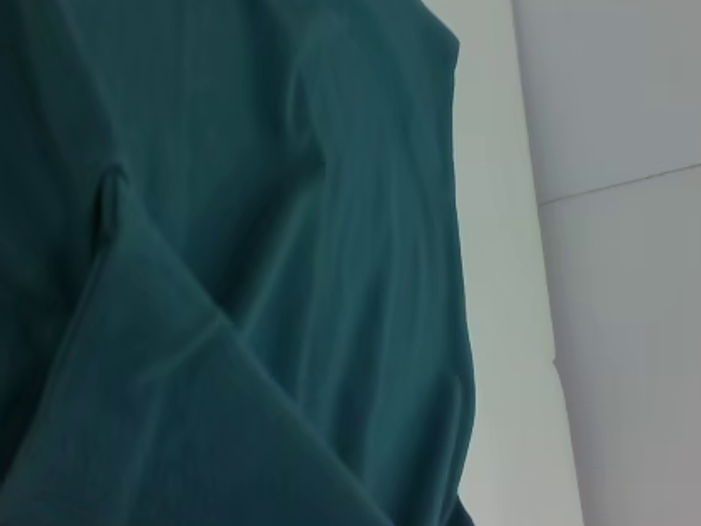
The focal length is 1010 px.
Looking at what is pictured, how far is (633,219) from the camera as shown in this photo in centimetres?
100.2

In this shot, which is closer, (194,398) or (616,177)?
(194,398)

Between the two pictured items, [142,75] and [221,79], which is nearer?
[142,75]

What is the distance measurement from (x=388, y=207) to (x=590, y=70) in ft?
1.901

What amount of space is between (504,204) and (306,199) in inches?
19.07

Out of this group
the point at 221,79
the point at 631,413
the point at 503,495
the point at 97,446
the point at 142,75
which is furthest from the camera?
the point at 631,413

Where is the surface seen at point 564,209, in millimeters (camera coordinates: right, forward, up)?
(216, 1035, 54)

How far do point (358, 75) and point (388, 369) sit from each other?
0.170m

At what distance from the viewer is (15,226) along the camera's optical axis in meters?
0.256

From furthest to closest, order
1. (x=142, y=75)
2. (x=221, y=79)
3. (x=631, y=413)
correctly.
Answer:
(x=631, y=413) → (x=221, y=79) → (x=142, y=75)

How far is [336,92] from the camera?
0.531 meters

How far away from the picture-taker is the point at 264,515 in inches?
10.77

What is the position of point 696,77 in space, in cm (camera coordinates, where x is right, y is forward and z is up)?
(34.3, 102.7, 18.4)

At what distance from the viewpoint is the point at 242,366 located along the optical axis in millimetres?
281

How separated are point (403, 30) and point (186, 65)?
29.6 cm

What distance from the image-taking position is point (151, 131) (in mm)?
353

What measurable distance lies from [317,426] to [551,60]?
2.532 ft

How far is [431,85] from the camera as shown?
703mm

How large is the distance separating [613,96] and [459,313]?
1.662 feet

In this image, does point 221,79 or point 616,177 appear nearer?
point 221,79

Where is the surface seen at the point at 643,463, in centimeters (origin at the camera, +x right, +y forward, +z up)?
(25.8, 91.6, -17.7)

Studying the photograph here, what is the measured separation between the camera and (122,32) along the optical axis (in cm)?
35.0

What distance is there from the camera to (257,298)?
36.5 centimetres
